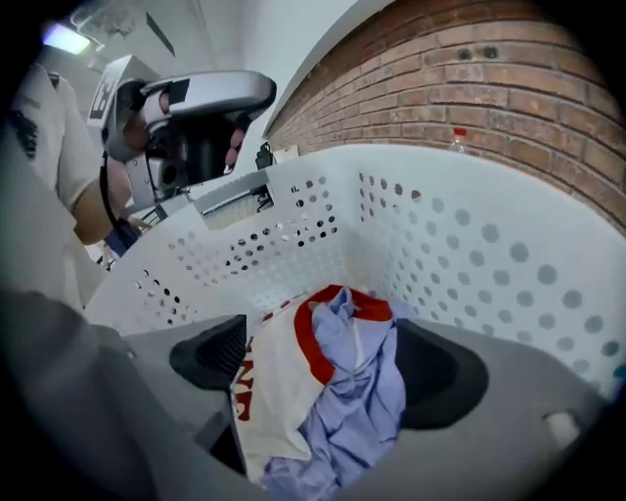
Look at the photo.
Seen from the camera, which is farther off, the red collar at 311,347 or the surface at 358,215? Format: JSON
Answer: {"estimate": "surface at 358,215"}
How far apart are the red collar at 311,347 and the surface at 287,113 in real space, point to point (centimetres)? Format: JSON
Answer: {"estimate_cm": 200.8}
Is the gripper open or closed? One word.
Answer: Open
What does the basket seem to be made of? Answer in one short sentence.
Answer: It seems to be made of plastic.
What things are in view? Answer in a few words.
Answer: Clothes, white basket, gripper, brick wall, bottle, person
Compute the depth of the surface at 287,113 in camera coordinates. Give it in centimetres. Format: JSON
Answer: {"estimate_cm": 130.9}
Tell me the distance from the camera to the surface at 358,119. Give it in centimetres. Format: JSON
Answer: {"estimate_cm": 57.8}
